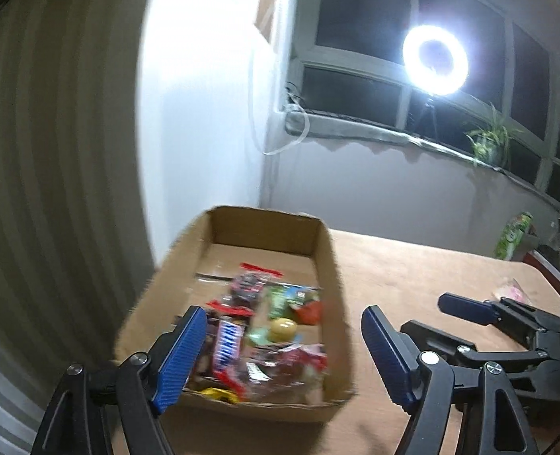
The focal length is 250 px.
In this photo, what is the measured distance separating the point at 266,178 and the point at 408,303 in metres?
0.634

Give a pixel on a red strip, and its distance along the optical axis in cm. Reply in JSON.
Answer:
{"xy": [261, 269], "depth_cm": 28.4}

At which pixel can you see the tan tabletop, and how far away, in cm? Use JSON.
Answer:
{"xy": [408, 273], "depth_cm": 34.5}

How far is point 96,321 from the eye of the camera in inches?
10.06

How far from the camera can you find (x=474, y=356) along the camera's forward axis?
0.283 ft

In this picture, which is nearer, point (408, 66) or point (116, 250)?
point (116, 250)

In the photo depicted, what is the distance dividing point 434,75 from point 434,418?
1017 millimetres

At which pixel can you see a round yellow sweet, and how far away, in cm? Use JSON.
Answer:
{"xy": [283, 329], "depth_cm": 21.1}

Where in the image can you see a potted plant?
(490, 139)

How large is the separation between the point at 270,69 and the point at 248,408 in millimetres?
754

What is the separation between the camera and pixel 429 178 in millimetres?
758

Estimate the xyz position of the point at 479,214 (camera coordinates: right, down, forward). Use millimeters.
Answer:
(842, -72, 784)

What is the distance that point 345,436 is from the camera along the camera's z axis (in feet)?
0.443

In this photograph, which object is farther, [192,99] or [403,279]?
[403,279]

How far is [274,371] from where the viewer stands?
14.9 centimetres

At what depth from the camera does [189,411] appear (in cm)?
14.4

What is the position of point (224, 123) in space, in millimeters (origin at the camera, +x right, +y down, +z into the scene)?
(-88, -166, 359)

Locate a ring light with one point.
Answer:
(435, 60)

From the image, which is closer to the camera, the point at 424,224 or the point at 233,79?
the point at 233,79

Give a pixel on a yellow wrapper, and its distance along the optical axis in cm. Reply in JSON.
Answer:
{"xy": [219, 393], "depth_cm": 13.7}

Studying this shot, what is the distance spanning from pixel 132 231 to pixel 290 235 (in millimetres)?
215

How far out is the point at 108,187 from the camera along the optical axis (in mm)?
166

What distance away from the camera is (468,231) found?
2.693 feet
